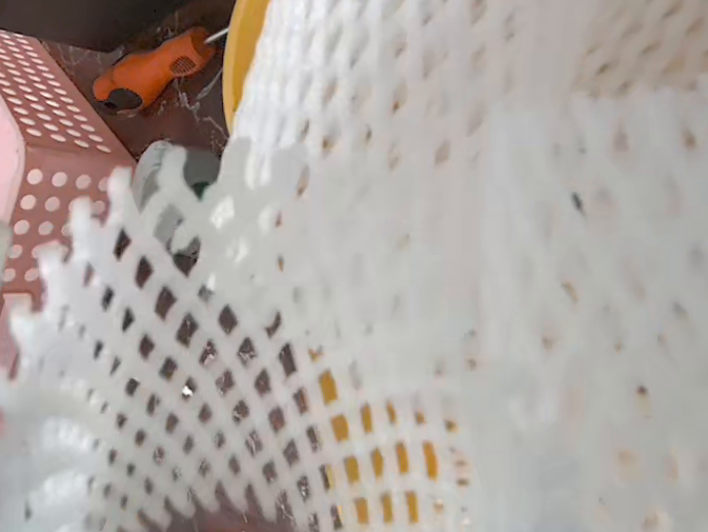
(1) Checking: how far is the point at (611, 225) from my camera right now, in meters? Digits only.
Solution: 0.121
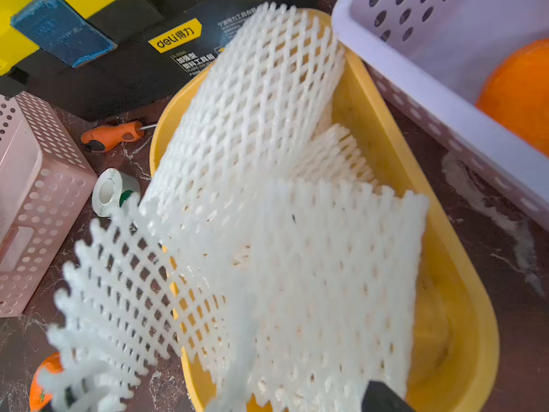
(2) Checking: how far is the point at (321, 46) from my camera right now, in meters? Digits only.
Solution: 0.177
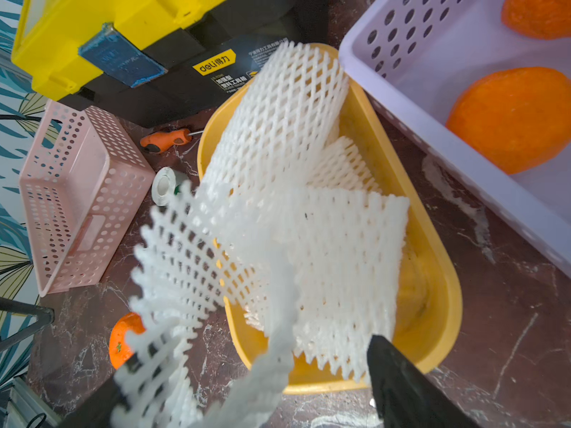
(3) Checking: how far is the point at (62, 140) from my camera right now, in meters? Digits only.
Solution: 0.510
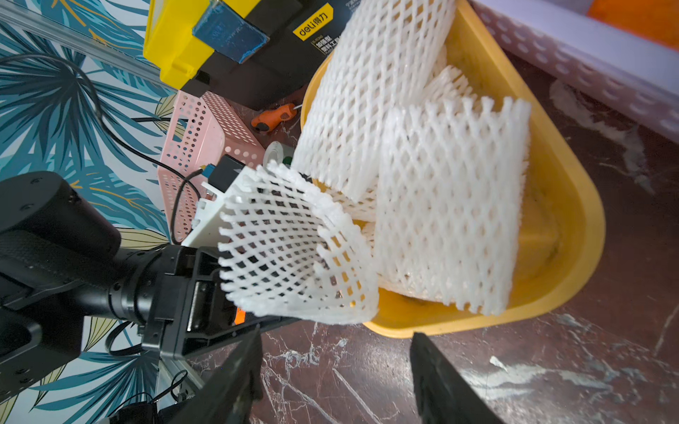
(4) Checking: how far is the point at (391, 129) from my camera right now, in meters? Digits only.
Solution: 0.134
